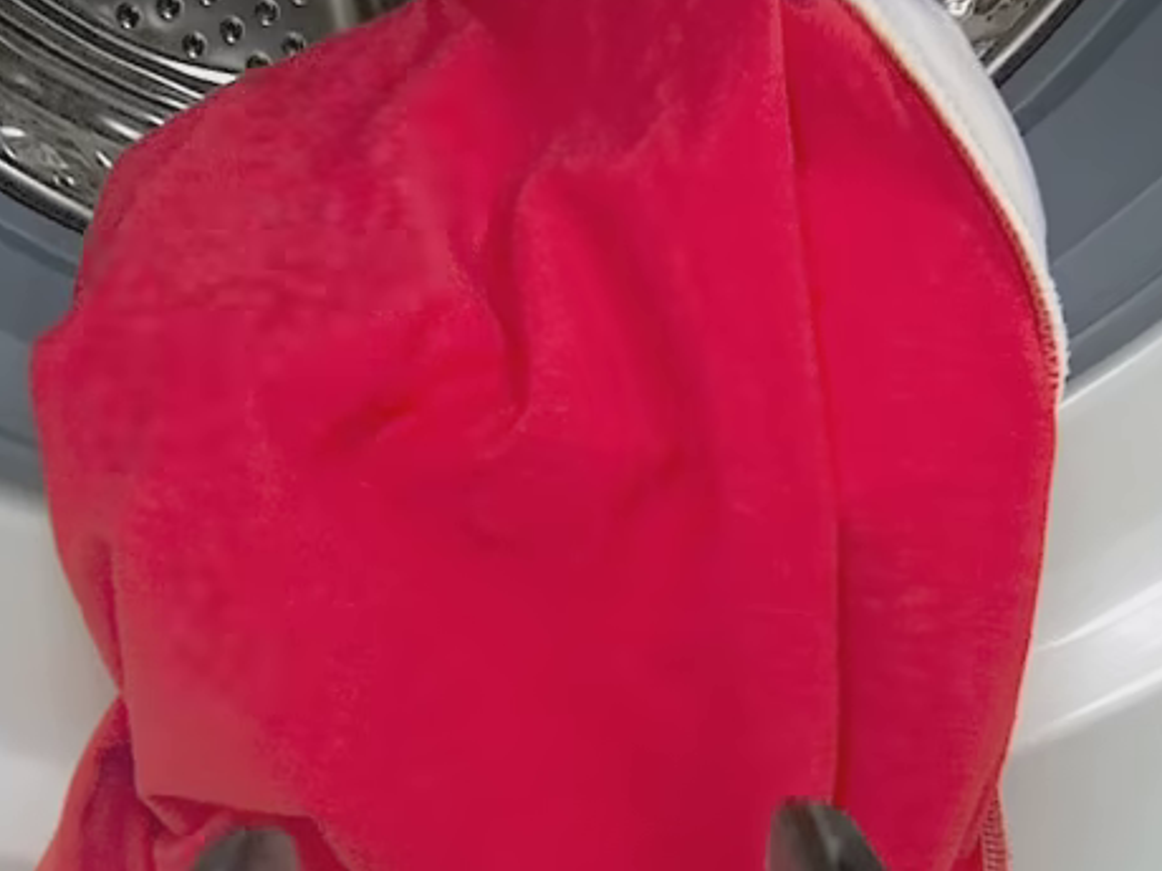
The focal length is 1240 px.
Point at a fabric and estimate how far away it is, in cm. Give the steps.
Position in the image: (551, 354)
Endpoints: (53, 527), (1029, 618)
Apparent size = √((1029 − 53)² + (618 − 527)²) = 980 px
Actual size ≈ 15.2 cm
Distance = focal length × actual size ÷ apparent size = 1240 × 15.2 ÷ 980 = 19.2 cm
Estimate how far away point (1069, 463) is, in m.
0.244
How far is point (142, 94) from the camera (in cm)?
48.1
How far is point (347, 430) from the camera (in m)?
0.188
